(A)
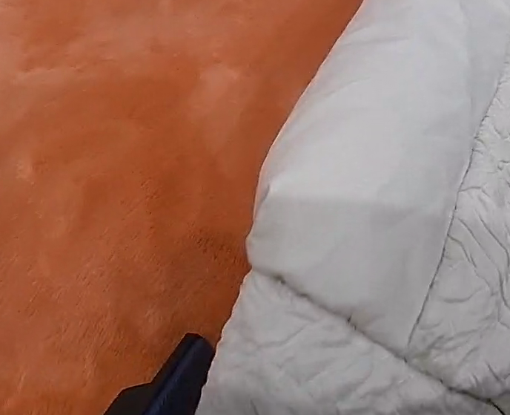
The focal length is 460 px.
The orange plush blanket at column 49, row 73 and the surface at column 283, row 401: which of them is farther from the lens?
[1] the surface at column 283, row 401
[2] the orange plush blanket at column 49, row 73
2
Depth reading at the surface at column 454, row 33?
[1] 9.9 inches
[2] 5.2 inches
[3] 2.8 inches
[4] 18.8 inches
2
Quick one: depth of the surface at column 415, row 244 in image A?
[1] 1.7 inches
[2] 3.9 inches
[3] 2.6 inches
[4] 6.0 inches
2
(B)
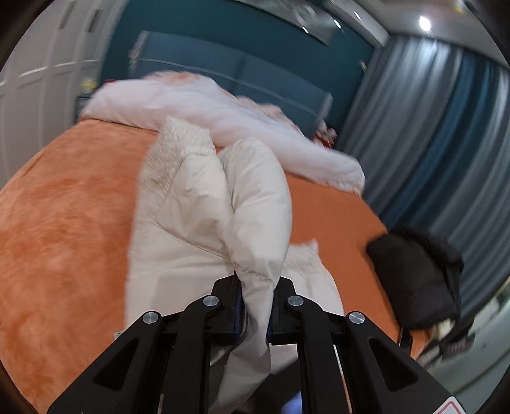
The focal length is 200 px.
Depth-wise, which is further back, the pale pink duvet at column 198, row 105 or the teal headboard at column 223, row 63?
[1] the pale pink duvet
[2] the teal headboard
2
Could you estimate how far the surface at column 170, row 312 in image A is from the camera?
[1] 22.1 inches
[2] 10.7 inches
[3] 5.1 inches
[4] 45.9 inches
3
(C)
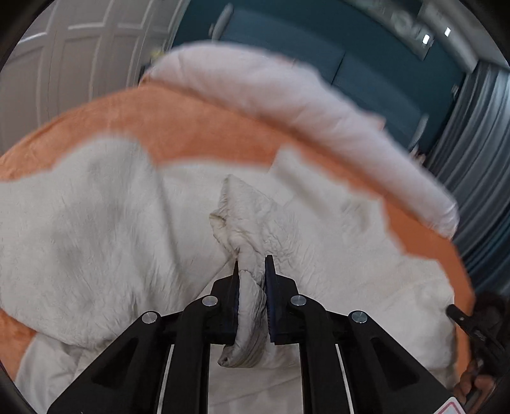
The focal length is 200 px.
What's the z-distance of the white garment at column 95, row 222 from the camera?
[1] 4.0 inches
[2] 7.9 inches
1
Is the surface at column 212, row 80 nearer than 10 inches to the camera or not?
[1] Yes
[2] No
2
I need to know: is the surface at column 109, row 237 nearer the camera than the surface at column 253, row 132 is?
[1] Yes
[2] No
1
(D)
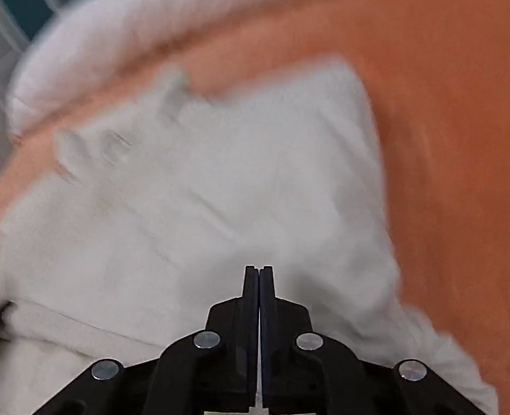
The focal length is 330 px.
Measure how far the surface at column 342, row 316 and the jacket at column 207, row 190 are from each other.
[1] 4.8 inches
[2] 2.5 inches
1
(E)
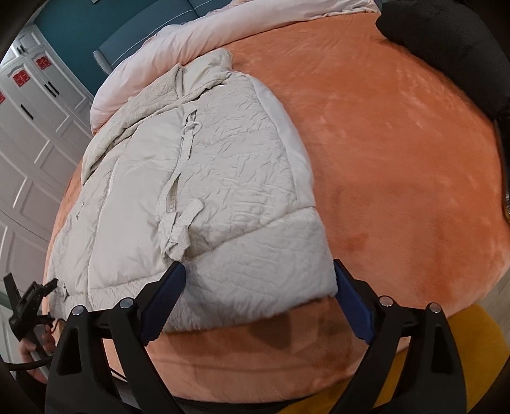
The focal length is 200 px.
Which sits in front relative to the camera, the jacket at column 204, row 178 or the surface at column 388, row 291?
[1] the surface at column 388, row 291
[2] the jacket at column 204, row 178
1
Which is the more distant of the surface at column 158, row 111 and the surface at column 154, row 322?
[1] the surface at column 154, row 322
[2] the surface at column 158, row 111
2
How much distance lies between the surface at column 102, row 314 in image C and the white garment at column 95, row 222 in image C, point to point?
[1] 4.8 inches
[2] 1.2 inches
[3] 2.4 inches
3
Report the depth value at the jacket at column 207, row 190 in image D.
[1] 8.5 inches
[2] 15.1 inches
1
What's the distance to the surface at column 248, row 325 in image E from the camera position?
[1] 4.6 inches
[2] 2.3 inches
1
